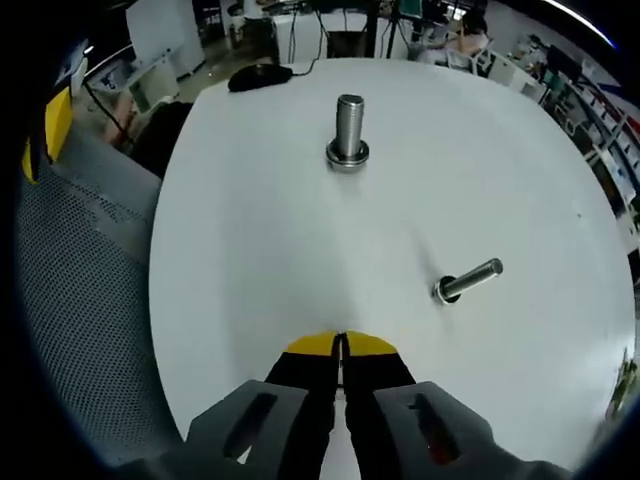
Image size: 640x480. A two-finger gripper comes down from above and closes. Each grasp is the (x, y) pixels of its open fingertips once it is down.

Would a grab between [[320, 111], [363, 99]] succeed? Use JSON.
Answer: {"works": false, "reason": "misses"}

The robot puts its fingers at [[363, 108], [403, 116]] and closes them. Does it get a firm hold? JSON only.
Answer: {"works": false, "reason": "misses"}

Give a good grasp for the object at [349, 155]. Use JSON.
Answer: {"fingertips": [[323, 142], [373, 124]]}

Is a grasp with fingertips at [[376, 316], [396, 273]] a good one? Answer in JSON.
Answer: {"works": false, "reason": "misses"}

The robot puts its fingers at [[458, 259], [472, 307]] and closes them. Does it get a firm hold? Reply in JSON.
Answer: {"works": true}

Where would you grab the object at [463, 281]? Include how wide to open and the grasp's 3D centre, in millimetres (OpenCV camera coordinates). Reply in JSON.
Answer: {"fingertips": [[454, 327], [472, 243]], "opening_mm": 55, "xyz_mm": [76, 26, 105]}

